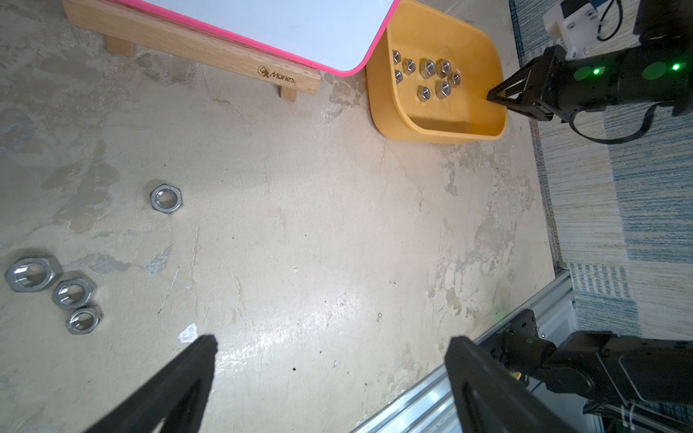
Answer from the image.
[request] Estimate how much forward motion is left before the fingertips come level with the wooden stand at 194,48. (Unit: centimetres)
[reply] 16.9 cm along the approach axis.
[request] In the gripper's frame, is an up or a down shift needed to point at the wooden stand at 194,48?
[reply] In the tool frame, the vertical direction toward the wooden stand at 194,48 is up.
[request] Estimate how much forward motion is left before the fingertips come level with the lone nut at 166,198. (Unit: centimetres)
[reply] 14.4 cm along the approach axis.
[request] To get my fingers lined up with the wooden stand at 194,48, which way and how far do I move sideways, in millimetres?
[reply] 114 mm to the left to line up with the wooden stand at 194,48.
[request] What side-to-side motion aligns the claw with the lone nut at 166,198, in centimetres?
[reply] 15.7 cm to the left, approximately.
